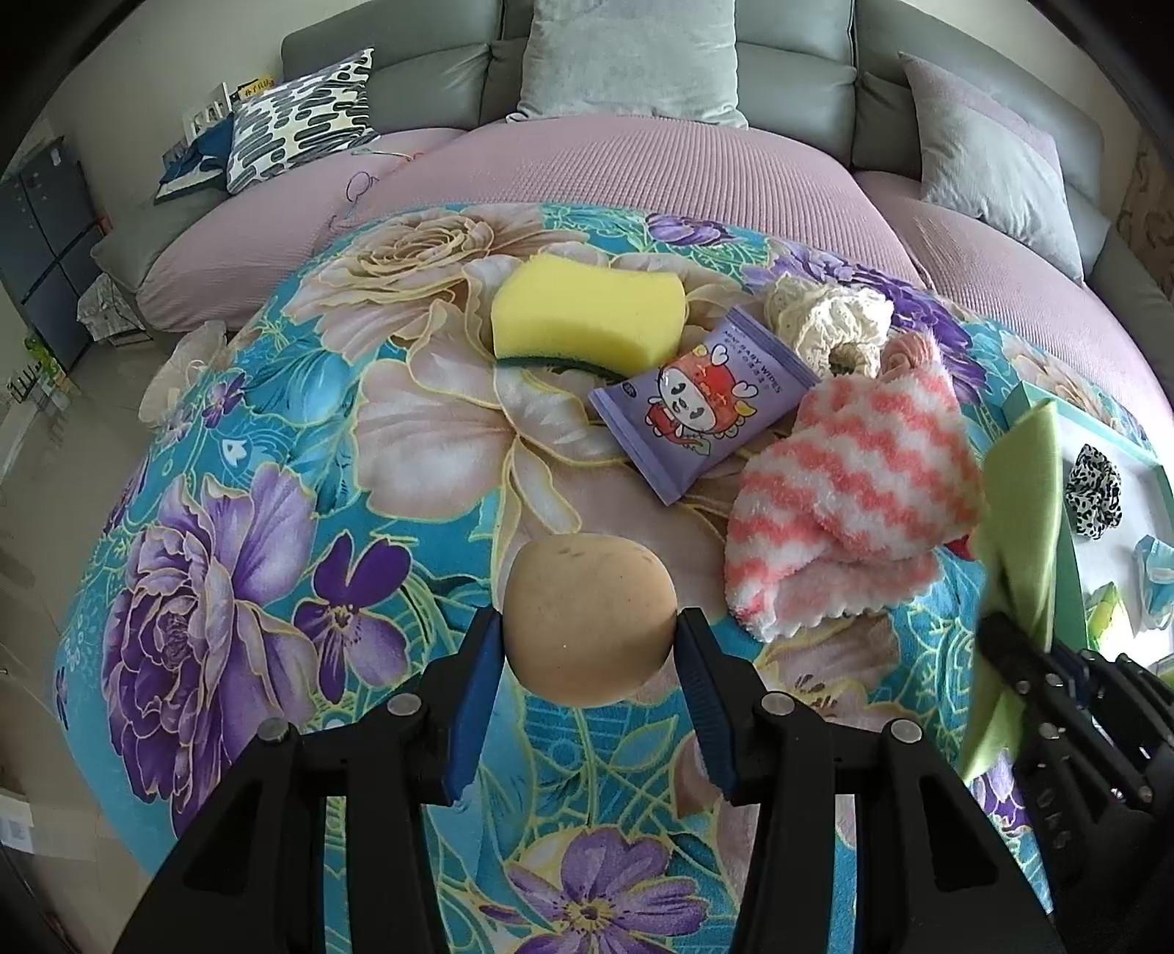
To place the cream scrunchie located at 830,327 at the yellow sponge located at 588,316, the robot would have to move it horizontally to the left in the image.
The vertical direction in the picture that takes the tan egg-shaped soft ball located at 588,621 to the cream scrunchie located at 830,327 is up.
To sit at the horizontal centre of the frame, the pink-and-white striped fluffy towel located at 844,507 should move left.
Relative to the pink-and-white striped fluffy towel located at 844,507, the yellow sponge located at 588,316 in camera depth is farther.
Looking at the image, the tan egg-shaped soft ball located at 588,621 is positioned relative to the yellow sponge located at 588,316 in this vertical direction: down.
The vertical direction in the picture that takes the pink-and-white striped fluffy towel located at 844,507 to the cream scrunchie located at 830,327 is up.
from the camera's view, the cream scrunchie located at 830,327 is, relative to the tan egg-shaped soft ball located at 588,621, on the right.
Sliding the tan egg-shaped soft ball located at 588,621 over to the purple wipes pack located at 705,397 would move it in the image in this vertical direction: up.
